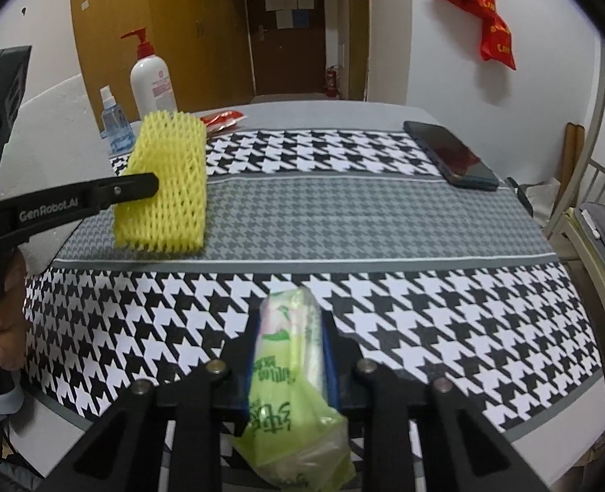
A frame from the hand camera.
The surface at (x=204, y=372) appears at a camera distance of 7 centimeters.
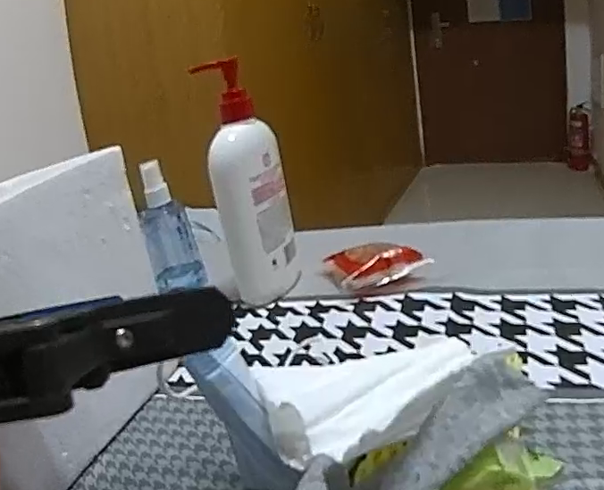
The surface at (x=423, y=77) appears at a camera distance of 369 centimeters.
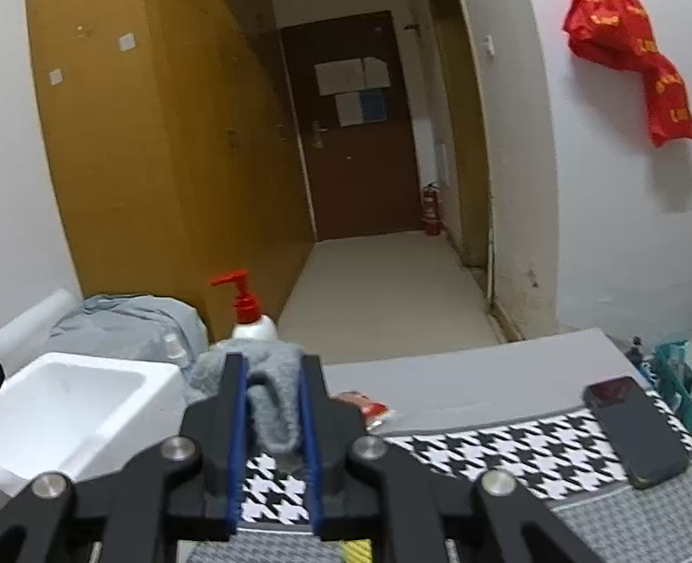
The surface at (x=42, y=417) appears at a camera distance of 32 centimeters.
